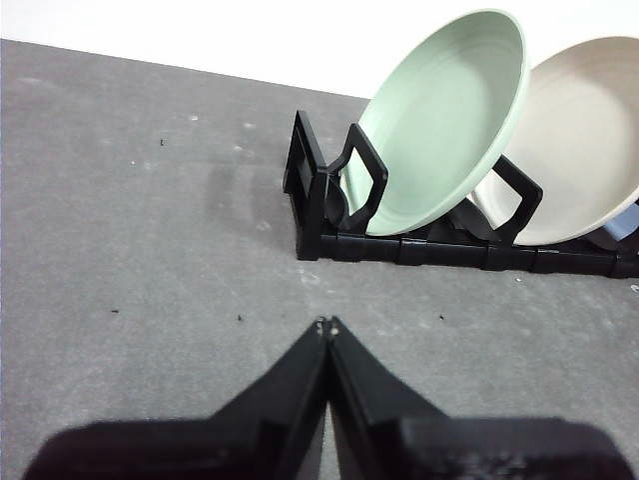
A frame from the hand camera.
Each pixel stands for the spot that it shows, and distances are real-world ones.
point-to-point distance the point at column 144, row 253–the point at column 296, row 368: 25.8 cm.
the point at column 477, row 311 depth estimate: 35.6 cm.
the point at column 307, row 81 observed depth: 73.5 cm.
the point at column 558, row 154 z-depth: 41.1 cm.
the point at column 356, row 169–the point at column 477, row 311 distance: 17.2 cm.
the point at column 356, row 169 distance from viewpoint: 43.6 cm.
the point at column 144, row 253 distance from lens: 32.3 cm.
